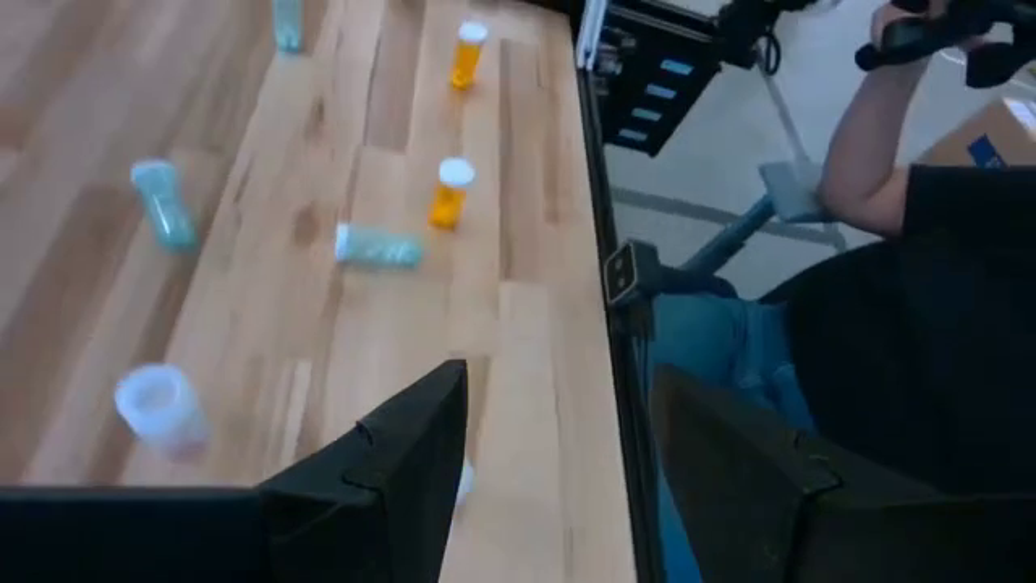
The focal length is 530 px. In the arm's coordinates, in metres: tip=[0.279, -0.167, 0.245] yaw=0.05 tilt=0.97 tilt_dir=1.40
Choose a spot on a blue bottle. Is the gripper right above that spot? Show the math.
Blue bottle: at (156, 178)
Where the gripper would land: (410, 553)
Offset right in the image ≈ -0.210 m
Offset up in the image ≈ 0.229 m
Image right, in the arm's axes = (cos(yaw), sin(yaw)) = (cos(0.05), sin(0.05)) = (0.999, 0.050)
Image up, in the arm's axes = (-sin(yaw), cos(yaw)) = (-0.050, 0.999)
Move = offset right × image right + offset up × image up = -0.210 × (0.999, 0.050) + 0.229 × (-0.050, 0.999) = (-0.221, 0.218) m
New position = tip + move = (0.279, -0.167) + (-0.221, 0.218) = (0.058, 0.051) m
Distance to move = √((-0.221)² + 0.218²) = 0.310 m
Lined up (within 0.02 m)? 0.310 ≥ 0.02, so no
